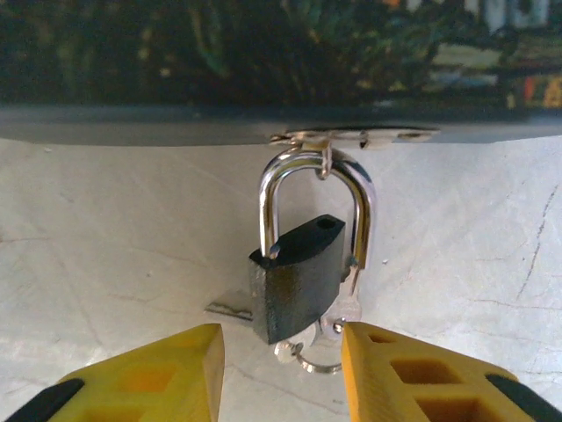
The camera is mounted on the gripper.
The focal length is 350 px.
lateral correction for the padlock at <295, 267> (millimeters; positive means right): 3
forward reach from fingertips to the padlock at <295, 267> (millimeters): 6
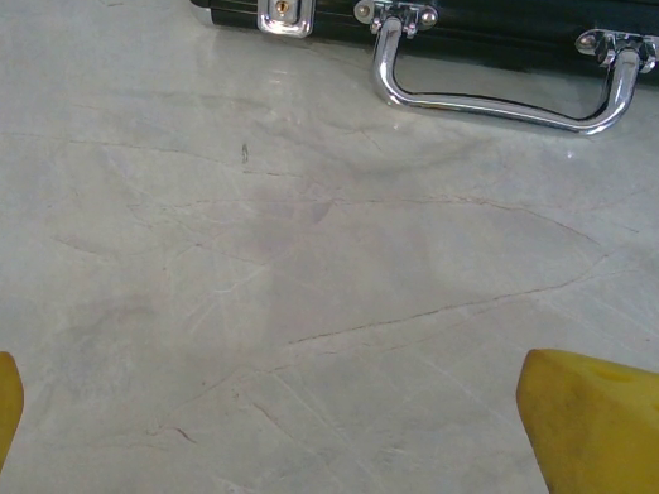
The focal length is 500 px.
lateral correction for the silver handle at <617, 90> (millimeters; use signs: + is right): 143
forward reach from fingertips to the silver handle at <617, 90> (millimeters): 129
